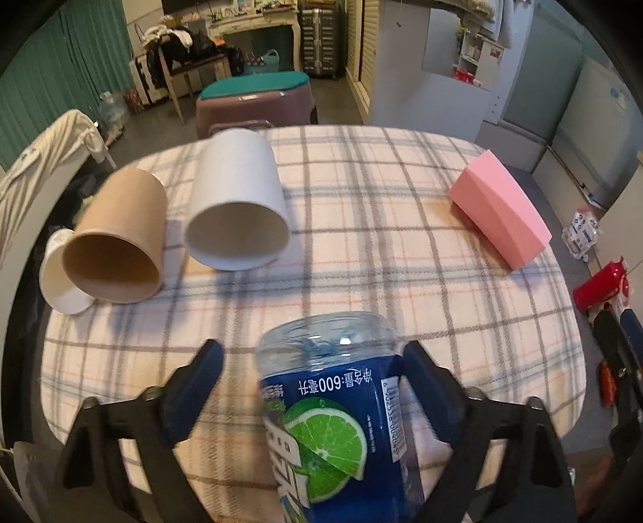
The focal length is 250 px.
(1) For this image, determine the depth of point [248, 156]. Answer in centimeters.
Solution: 15.4
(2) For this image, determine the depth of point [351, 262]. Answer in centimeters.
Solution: 18.4
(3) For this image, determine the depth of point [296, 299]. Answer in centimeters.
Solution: 17.1
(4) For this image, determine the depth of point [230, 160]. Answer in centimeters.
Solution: 14.7
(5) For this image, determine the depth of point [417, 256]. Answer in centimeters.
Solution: 18.5
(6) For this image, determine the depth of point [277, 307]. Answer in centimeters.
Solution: 16.9
